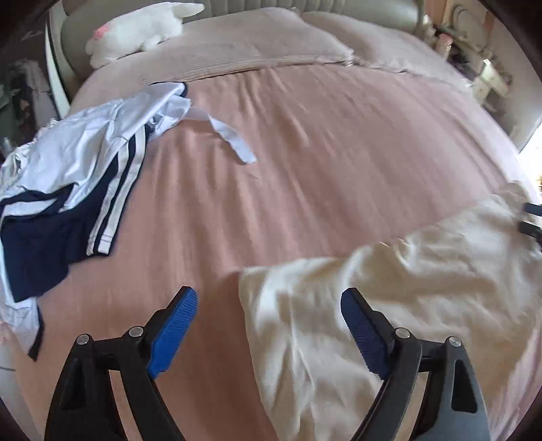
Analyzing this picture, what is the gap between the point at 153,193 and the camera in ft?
0.52

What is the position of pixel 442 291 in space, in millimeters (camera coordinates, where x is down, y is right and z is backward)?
(50, 144, -122)

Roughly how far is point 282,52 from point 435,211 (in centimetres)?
31.0

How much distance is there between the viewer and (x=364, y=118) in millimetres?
206

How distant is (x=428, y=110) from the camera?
0.802 ft

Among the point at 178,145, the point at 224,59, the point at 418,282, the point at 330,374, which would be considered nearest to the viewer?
the point at 330,374

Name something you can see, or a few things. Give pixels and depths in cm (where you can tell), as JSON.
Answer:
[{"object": "striped garment", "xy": [68, 170]}, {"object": "bed cover", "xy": [305, 142], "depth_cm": 18.2}, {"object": "loose strap", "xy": [230, 135], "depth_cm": 18.6}, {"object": "plush toy", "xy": [135, 31]}]

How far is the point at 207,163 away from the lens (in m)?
0.17

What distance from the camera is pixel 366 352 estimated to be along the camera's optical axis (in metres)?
0.07

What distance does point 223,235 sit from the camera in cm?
14.2

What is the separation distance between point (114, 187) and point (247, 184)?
127 mm

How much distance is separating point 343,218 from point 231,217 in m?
0.08

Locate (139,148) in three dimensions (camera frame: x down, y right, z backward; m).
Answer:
(-0.084, -0.131, -0.171)

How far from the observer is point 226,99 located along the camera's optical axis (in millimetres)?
216

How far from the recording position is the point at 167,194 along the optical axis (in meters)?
0.16

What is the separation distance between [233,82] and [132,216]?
22.5cm

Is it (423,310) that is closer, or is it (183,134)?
(423,310)

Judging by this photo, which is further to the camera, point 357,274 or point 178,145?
point 178,145
